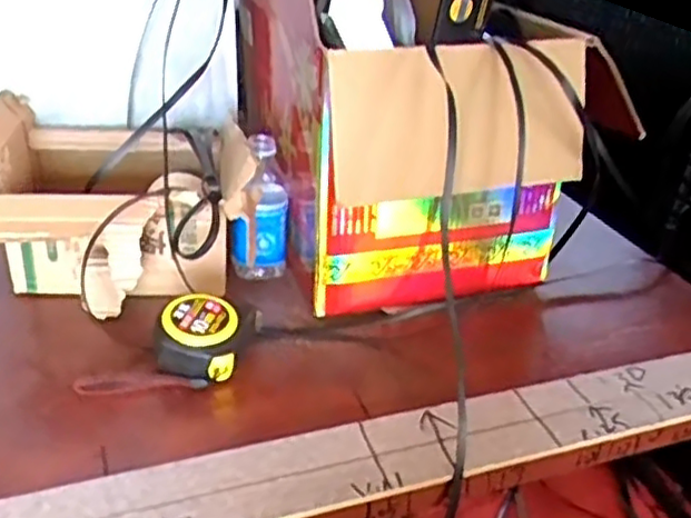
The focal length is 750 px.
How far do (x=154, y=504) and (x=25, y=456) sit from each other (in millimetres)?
126

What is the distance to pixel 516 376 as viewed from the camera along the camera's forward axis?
75.8 centimetres

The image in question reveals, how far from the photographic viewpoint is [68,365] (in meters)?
0.699

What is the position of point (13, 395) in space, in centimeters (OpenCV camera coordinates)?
(-30.1, 12.3, 67.9)

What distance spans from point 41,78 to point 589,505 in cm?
100.8

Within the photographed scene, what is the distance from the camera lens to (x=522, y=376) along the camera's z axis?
0.759m

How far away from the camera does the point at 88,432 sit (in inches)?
24.85

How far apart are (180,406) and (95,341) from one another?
11.0 centimetres

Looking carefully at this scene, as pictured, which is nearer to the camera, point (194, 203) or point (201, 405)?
point (201, 405)

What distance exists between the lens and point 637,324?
2.667ft

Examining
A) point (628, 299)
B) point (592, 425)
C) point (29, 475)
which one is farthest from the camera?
point (628, 299)

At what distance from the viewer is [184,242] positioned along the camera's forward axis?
80.5cm

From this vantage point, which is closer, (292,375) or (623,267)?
(292,375)

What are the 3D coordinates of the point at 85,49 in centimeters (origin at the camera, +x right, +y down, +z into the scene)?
(-31.5, -25.4, 90.8)

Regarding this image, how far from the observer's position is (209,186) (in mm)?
773

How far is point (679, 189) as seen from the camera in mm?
1140

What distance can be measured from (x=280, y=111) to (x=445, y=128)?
9.65 inches

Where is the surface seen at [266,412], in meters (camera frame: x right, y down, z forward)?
(-0.074, 0.145, 0.708)

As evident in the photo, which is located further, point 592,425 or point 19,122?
point 19,122

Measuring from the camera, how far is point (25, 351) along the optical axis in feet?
2.408

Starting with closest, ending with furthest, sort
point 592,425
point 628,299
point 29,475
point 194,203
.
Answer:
point 29,475 → point 592,425 → point 194,203 → point 628,299

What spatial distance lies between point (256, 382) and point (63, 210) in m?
0.251

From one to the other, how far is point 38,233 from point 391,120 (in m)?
0.358
